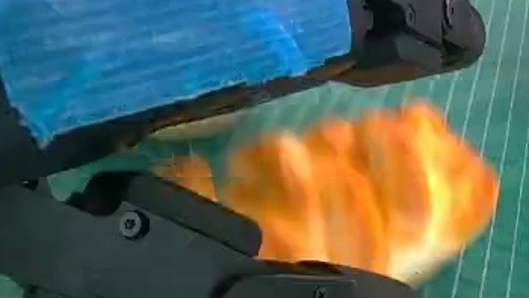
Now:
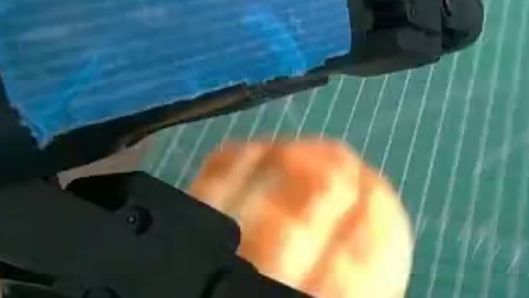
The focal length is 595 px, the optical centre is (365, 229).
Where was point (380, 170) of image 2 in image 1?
hidden
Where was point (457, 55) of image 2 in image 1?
out of view
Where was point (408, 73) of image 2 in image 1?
out of view
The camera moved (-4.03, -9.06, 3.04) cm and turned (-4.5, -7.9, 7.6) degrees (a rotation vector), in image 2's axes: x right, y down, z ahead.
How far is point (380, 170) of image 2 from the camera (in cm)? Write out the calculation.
Same point in image 1: hidden, so can't triangulate
Estimated depth ≈ 23.7 cm
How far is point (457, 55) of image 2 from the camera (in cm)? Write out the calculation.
Same point in image 1: out of view, so can't triangulate
Estimated depth ≈ 27.5 cm
